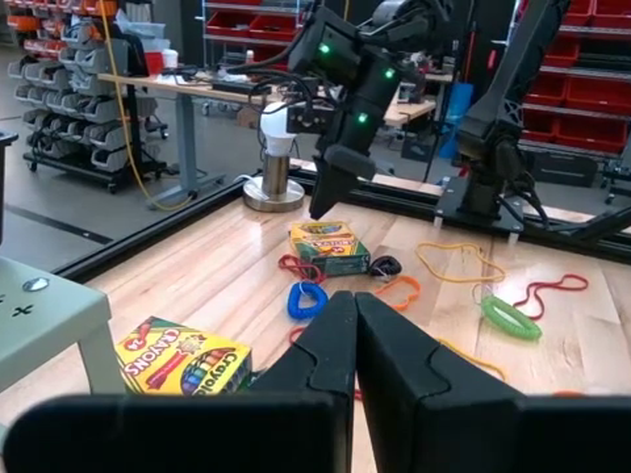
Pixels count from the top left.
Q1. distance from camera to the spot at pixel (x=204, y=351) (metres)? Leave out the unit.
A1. 0.327

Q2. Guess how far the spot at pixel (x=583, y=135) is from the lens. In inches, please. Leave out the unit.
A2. 145.8

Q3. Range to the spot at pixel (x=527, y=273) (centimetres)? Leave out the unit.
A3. 52.3

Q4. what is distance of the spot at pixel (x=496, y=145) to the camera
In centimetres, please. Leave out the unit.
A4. 56.9

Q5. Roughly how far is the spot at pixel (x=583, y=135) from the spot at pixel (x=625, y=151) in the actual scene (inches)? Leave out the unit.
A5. 15.6

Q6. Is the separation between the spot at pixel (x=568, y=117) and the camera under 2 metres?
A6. No.

